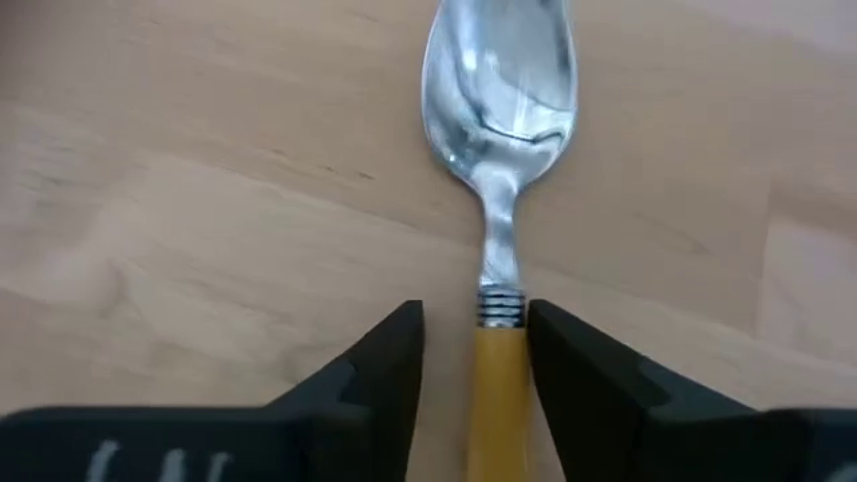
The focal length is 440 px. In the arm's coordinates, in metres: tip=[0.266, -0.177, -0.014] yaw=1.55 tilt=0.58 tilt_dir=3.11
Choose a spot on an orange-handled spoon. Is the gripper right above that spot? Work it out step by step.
Orange-handled spoon: at (498, 201)
Spot straight below the gripper: (472, 316)
Error right in the image ≈ 0.006 m
Error up in the image ≈ 0.028 m
Image right, in the arm's axes = (cos(yaw), sin(yaw)) = (cos(1.55), sin(1.55)) = (0.021, 1.000)
Image up, in the arm's axes = (-sin(yaw), cos(yaw)) = (-1.000, 0.021)
Move = error right × image right + error up × image up = 0.006 × (0.021, 1.000) + 0.028 × (-1.000, 0.021) = (-0.028, 0.007) m
Goal = tip + move = (0.266, -0.177) + (-0.028, 0.007) = (0.238, -0.170) m
Length of the move = √((-0.028)² + 0.007²) = 0.029 m
Lined up (within 0.02 m)? 0.029 ≥ 0.02, so no
